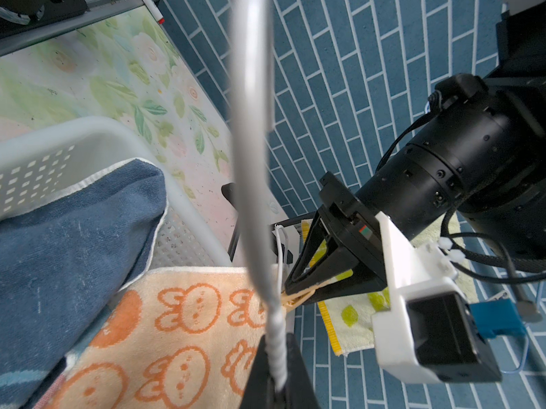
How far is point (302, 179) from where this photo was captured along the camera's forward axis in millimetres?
768

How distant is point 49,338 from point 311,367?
1.950 ft

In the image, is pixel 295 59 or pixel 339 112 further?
pixel 339 112

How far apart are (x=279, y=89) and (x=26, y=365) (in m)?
0.593

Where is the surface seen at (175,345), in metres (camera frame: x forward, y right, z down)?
(0.163, -0.070, 0.095)

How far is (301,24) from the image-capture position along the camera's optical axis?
48.8cm

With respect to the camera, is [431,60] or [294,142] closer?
[431,60]

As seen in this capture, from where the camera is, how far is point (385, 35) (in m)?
0.483

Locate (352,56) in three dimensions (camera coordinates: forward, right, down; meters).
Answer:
(0.513, 0.174, -0.303)

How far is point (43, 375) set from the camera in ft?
0.530

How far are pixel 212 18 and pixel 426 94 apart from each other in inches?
20.04

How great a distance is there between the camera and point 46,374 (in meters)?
0.163

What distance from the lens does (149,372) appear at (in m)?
0.159

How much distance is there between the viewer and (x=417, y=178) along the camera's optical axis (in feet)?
0.515

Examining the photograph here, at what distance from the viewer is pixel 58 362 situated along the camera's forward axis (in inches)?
6.68

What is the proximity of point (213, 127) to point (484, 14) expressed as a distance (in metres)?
0.573

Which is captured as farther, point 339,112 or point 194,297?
point 339,112
